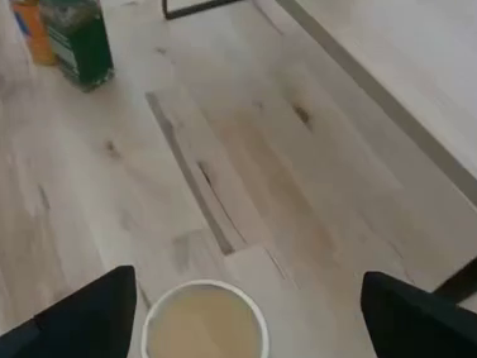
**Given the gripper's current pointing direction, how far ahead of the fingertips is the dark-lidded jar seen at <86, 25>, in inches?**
It's 11.9 inches.

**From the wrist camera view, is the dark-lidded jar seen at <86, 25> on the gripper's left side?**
Yep

